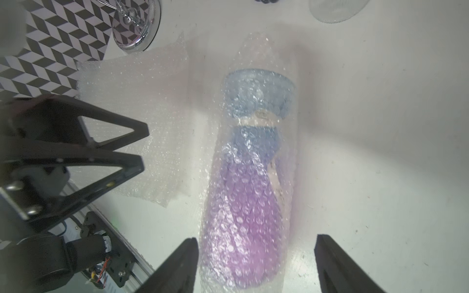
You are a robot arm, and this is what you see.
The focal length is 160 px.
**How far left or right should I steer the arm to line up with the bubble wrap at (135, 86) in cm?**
Left by 25.5 cm.

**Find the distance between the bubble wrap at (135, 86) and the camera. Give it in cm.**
38.9 cm.

